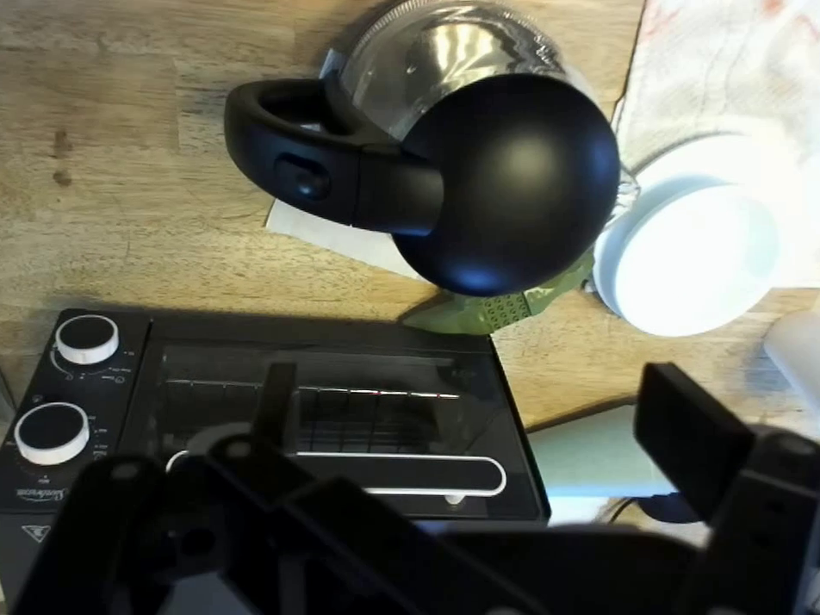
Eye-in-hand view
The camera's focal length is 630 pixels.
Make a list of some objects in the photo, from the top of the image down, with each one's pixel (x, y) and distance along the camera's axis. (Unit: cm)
white bowl: [607, 248]; 52.4 cm
white cloth: [372, 248]; 52.4 cm
white bowl: [696, 263]; 52.2 cm
green plastic object: [460, 313]; 55.2 cm

